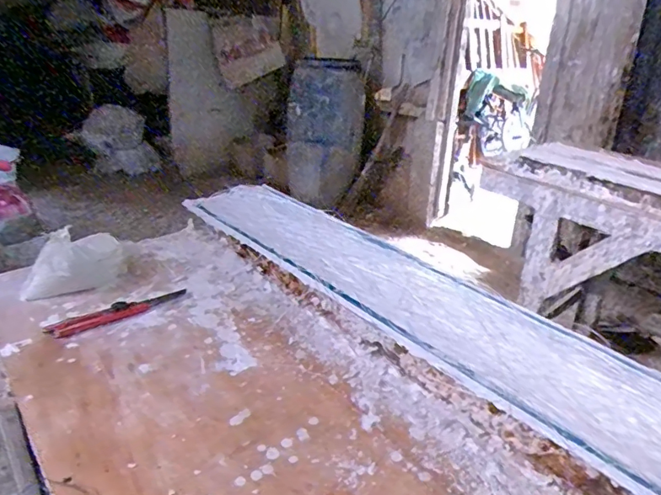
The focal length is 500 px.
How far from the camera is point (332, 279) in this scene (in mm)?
762

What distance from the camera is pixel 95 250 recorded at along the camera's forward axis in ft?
2.649

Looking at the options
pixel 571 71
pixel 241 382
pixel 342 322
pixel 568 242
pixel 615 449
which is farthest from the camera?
pixel 571 71

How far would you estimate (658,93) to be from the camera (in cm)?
209.9

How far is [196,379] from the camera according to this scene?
0.617 metres

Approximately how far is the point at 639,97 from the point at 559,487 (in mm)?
2159

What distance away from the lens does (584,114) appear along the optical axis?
7.203 ft

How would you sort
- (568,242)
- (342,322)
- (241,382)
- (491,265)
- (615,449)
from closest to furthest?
(615,449) < (241,382) < (342,322) < (568,242) < (491,265)

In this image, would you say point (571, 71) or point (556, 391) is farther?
point (571, 71)

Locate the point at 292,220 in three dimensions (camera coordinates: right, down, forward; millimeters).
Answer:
(-71, -52, 950)

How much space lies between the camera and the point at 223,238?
962mm

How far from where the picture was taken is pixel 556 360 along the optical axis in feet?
1.936

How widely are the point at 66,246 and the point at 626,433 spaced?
0.755 metres

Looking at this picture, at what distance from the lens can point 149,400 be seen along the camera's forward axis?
1.900 ft

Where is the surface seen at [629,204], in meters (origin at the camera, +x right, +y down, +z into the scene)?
(0.776, -0.113, 1.299)

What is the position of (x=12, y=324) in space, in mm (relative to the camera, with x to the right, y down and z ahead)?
(-463, 112, 728)

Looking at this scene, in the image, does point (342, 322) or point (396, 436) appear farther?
point (342, 322)

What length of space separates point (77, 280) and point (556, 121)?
7.182ft

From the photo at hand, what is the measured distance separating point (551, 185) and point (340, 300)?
0.959 metres

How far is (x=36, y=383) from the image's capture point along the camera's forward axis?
596mm

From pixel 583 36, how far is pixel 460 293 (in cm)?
184.9

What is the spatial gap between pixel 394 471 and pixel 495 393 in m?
0.136

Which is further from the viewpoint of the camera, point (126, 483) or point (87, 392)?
point (87, 392)
